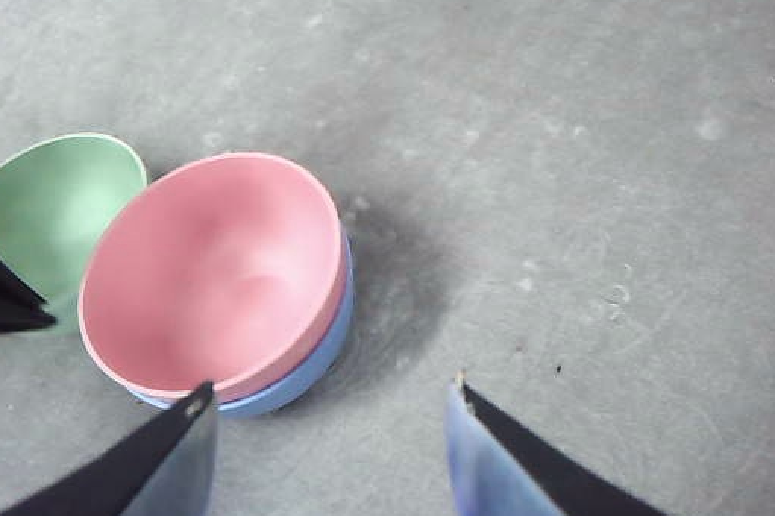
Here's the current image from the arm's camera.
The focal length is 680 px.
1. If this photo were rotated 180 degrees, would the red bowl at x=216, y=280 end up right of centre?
yes
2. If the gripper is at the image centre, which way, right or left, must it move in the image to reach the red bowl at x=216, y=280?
left
